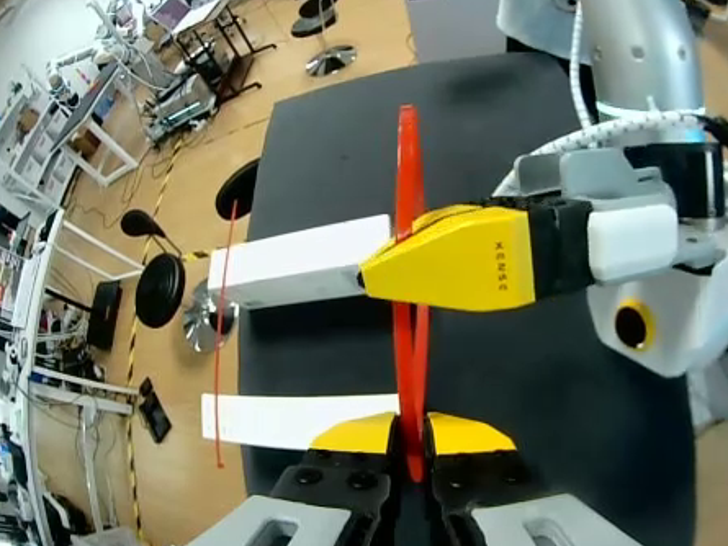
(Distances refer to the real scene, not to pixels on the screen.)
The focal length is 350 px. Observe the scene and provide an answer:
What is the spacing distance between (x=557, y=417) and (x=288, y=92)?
2385 mm

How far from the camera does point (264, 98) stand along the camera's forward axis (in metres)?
2.181

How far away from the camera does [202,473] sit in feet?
4.321

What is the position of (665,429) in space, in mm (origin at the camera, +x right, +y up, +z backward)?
(404, -226, -307)

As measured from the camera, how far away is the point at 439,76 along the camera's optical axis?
65.7 centimetres

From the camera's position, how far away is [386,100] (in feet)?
2.196

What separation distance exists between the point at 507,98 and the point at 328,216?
421mm

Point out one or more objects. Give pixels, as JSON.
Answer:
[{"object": "red tape", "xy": [409, 180]}]

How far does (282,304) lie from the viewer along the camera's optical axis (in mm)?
549

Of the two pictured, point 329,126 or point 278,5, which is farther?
point 278,5

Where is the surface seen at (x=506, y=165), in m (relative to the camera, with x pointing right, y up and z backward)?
(0.235, 0.182, -0.528)

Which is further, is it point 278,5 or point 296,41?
point 278,5

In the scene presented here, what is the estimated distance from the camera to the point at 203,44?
6.915 feet

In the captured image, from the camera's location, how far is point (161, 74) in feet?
6.837

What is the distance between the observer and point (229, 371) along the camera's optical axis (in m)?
1.447

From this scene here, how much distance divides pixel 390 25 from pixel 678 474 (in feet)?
9.490

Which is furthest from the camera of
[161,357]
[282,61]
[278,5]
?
[278,5]

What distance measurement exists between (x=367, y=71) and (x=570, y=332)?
2.108 meters
